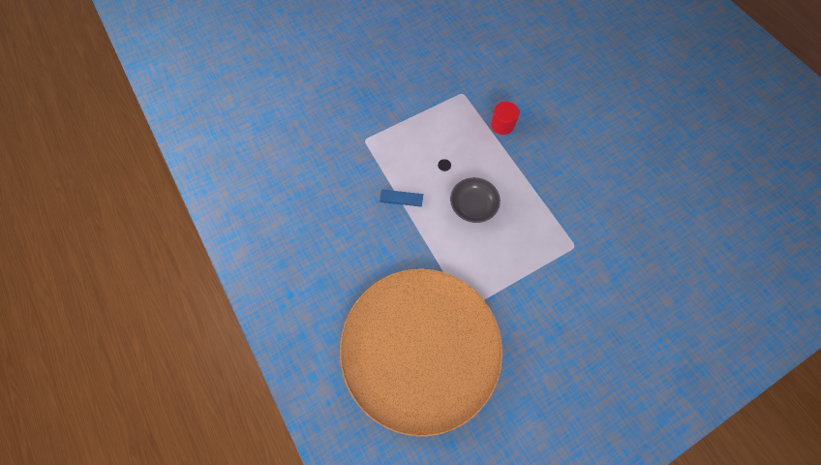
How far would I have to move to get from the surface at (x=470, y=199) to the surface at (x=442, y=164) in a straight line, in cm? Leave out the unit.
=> 8.2
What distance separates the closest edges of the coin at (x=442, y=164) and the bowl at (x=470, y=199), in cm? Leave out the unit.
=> 4.1
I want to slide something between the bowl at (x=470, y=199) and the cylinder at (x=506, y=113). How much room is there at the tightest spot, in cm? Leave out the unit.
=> 10.9
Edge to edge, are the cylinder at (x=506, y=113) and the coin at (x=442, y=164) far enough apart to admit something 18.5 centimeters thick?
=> no
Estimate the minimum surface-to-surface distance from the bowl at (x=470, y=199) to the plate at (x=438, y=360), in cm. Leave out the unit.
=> 9.5
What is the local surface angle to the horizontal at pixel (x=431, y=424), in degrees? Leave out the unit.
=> 21
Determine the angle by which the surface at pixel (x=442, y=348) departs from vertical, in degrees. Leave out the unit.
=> 90
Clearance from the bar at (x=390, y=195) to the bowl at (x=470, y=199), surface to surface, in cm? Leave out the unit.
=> 4.8
